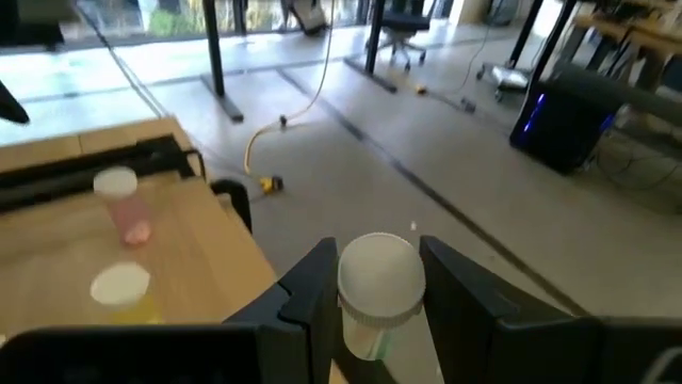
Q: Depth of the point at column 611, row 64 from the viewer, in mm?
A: 2227 mm
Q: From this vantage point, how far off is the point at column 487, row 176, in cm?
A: 213.7 cm
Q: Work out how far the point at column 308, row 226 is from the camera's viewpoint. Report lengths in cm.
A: 166.3 cm
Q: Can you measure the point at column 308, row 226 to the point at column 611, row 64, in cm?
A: 222.0 cm
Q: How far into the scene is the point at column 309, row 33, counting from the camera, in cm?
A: 371.3 cm
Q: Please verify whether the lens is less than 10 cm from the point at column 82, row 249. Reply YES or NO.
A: NO
